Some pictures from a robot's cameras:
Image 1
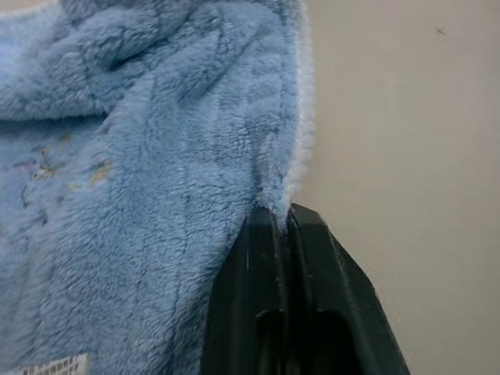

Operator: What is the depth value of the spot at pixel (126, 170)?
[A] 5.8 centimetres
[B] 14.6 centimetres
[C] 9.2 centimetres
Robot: C
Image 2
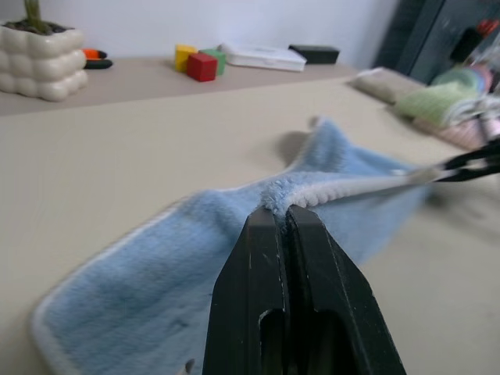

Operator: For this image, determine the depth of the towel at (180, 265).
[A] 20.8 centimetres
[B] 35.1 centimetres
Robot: A
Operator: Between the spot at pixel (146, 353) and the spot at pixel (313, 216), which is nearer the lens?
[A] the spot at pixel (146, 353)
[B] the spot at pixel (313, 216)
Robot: B
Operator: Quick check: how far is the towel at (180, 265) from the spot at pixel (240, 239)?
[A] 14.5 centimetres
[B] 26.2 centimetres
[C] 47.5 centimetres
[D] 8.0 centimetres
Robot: A
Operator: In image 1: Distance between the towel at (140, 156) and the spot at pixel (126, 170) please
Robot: 0.7 centimetres
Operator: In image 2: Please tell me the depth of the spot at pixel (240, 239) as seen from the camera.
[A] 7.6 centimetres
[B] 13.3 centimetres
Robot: A
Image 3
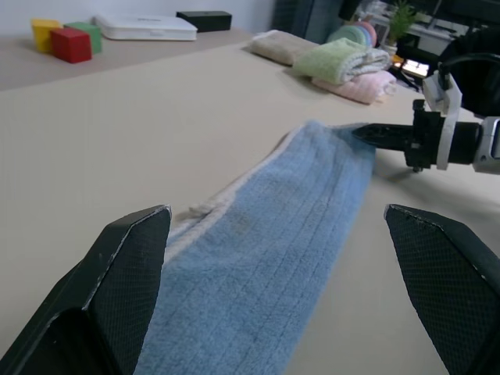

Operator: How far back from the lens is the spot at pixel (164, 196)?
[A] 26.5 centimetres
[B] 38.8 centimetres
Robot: A
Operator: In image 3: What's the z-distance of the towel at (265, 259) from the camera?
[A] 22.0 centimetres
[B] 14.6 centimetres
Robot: A
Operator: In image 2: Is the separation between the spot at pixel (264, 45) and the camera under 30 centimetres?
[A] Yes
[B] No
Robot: B
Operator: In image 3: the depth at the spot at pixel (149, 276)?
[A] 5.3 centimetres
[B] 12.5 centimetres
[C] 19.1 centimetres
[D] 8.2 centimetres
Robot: D
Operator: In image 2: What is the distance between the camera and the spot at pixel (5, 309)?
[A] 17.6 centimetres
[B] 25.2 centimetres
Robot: A
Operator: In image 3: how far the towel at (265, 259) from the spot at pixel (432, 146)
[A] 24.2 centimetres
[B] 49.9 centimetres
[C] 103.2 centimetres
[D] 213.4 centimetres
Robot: A
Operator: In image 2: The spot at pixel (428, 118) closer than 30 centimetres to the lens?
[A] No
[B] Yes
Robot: A
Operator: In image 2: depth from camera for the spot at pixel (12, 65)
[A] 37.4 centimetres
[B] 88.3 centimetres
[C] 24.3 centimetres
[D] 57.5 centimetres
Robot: A
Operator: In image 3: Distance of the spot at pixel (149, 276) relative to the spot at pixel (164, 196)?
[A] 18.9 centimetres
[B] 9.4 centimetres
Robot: A
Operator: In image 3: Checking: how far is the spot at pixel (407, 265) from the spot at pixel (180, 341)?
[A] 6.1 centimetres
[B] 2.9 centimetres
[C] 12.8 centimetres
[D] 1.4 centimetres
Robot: C
